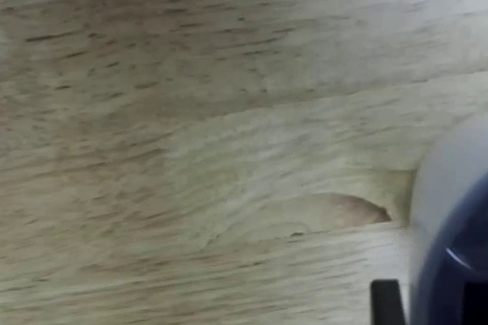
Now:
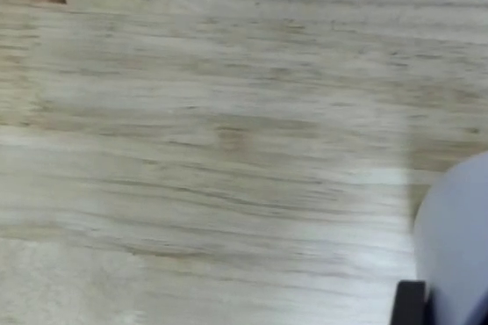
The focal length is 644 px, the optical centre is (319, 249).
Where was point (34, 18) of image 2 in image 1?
[359, 243]
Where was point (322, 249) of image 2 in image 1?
out of view
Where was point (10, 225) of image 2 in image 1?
out of view
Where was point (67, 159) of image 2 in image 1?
out of view
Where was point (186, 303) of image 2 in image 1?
out of view
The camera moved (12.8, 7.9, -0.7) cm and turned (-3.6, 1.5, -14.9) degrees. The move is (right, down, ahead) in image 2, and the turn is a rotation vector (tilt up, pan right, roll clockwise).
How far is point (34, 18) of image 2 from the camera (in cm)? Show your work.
Match in image 1: (359, 243)
Lens distortion: small
With the camera's turn undone = (359, 243) rotated by (3.6, -1.5, 14.9) degrees = (348, 211)
Disparity in x = 348 - 34 = 314 px
Pixels from centre = 348 - 319 = 29 px
Depth = (focal length * move right - pixels from centre * move ahead) / disparity = (644 * 12.8 - 29 * (-0.7)) / 314 = (8243.2 - (-20.3)) / 314 = 8263.5 / 314 = 26.3 cm
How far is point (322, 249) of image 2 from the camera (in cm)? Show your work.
Match in image 1: out of view, so can't triangulate
Depth by eye ~ 28.1 cm
